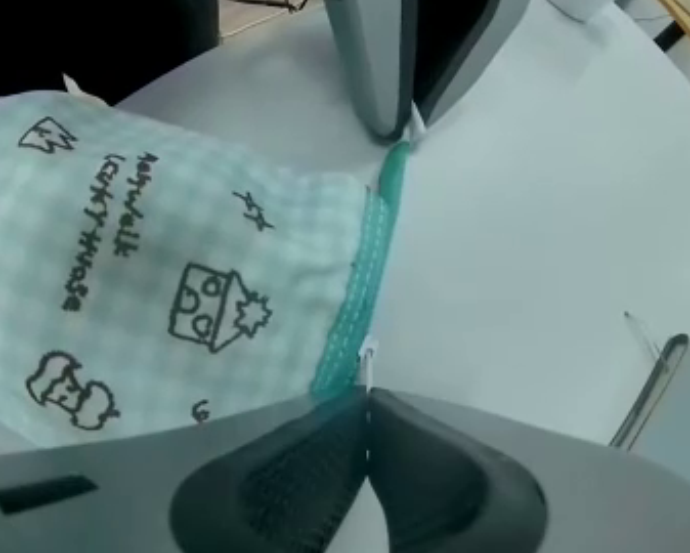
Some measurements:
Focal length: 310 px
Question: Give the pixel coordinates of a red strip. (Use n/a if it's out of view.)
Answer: n/a

